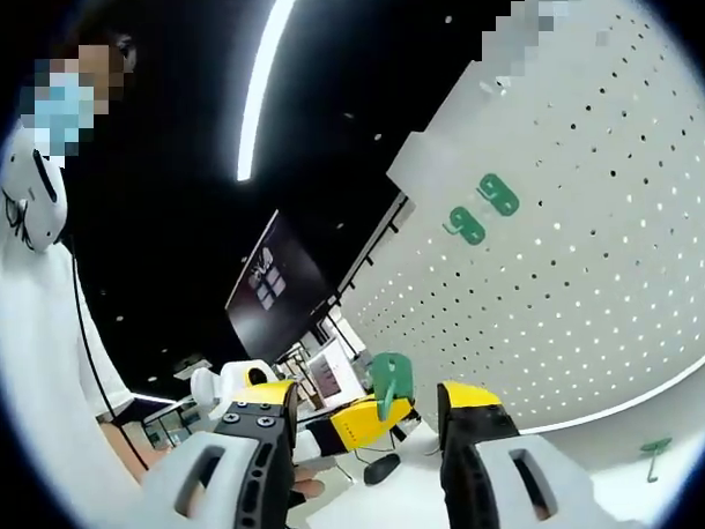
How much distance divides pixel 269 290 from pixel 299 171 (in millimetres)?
2100

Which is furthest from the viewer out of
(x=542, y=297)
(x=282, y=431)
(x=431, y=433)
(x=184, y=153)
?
(x=184, y=153)

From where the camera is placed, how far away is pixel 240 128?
4.550ft

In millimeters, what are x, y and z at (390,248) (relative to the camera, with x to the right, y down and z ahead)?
(52, -22, 339)

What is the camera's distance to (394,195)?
3.639 meters

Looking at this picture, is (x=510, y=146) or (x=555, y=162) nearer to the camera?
(x=555, y=162)

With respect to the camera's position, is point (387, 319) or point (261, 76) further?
point (261, 76)

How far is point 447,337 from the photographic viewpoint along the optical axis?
31.2 cm

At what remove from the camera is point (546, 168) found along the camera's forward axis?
0.151 metres

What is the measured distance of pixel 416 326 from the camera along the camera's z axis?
0.353 m

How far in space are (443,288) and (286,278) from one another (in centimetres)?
56.8

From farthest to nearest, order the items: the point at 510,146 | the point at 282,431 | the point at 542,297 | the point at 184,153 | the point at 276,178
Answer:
the point at 276,178 → the point at 184,153 → the point at 542,297 → the point at 510,146 → the point at 282,431

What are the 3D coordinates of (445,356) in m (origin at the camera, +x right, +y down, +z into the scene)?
(0.137, 0.137, 0.326)

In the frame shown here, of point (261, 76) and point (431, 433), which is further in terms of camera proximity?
point (261, 76)

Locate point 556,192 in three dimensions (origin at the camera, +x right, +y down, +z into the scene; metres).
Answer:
(0.176, -0.065, 0.151)

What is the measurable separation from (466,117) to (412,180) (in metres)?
1.069

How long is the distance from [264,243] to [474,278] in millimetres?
710

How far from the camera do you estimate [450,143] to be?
2408 millimetres

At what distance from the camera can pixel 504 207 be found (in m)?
0.197

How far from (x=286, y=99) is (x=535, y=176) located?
2307 mm

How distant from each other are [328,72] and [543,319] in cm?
242.3

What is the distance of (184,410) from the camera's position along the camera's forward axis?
3842 millimetres

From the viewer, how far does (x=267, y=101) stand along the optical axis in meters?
1.726
